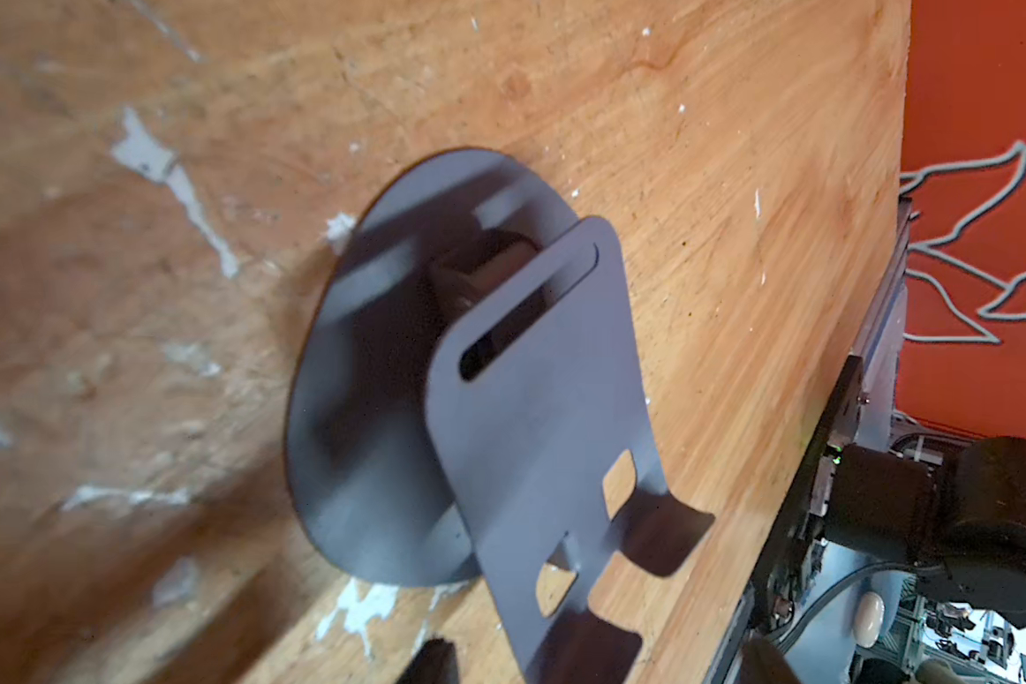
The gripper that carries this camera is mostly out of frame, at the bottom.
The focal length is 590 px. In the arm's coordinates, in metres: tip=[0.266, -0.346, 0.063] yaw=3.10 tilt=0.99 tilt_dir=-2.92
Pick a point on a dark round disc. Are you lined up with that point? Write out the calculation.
Dark round disc: at (370, 490)
Where the gripper would land if lowered straight down: (416, 571)
Offset right in the image ≈ -0.009 m
Offset up in the image ≈ 0.021 m
Image right, in the arm's axes = (cos(yaw), sin(yaw)) = (cos(3.10), sin(3.10)) = (-0.999, 0.042)
Image up, in the arm's axes = (-sin(yaw), cos(yaw)) = (-0.042, -0.999)
Move = offset right × image right + offset up × image up = -0.009 × (-0.999, 0.042) + 0.021 × (-0.042, -0.999) = (0.008, -0.021) m
Target = tip + move = (0.266, -0.346) + (0.008, -0.021) = (0.274, -0.367) m
Distance to move = √(0.008² + (-0.021)²) = 0.022 m
Lined up (within 0.02 m)? 0.022 ≥ 0.02, so no
